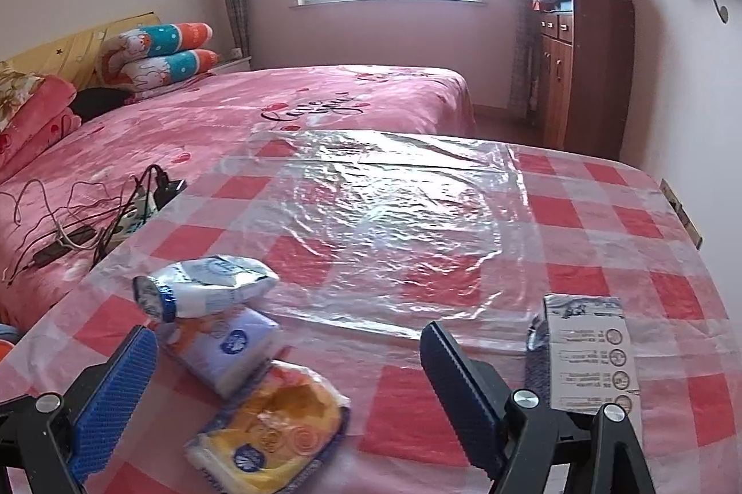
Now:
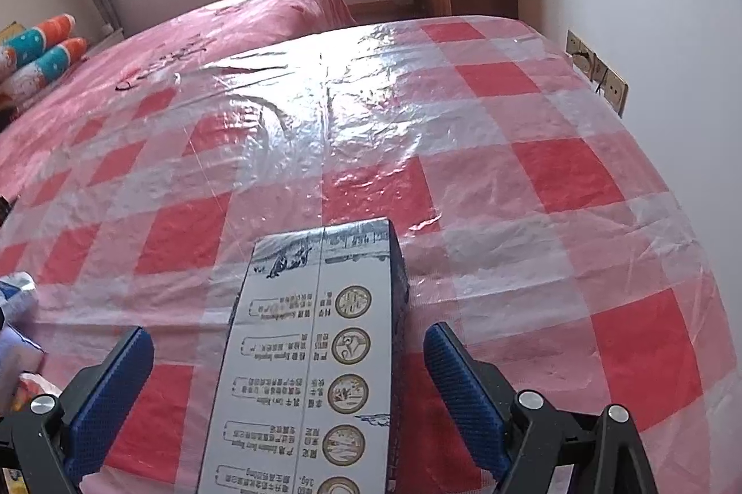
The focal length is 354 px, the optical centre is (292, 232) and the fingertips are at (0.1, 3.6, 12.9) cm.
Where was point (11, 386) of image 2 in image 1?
[251, 370]
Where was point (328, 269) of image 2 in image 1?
[598, 319]
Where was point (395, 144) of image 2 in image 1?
[587, 255]
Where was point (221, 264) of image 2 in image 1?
[486, 308]
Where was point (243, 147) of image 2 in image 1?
[475, 222]
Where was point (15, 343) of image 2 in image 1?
[272, 328]
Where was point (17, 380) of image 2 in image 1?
[263, 366]
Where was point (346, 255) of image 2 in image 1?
[606, 313]
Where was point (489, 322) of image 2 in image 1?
[644, 371]
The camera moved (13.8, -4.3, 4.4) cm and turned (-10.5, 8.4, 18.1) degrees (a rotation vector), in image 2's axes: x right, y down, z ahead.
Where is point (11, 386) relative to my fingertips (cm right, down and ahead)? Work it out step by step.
Match in image 1: (251, 370)
Lens distortion: too large to triangulate
Estimated depth ≈ 14.5 cm
Right of the camera ≈ -16.7 cm
Down from the camera ≈ 9.2 cm
Offset = (right, down, depth) - fingertips = (-16.7, 9.2, 14.5) - (0.1, 3.6, 12.9) = (-16.8, 5.6, 1.6) cm
Between the fingers? no
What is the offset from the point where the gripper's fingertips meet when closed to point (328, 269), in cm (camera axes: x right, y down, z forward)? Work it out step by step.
Match in image 1: (598, 319)
Lens distortion: too large to triangulate
Estimated depth ≈ 11.8 cm
Right of the camera = (x - centre x) × depth / focal length = (328 - 292) × 11.8 / 354 = 1.2 cm
Down from the camera = (y - centre y) × depth / focal length = (269 - 232) × 11.8 / 354 = 1.2 cm
Offset = (right, down, depth) - fingertips = (1.2, 1.2, 11.8) - (0.1, 3.6, 12.9) = (1.1, -2.4, -1.1) cm
Between the fingers? no
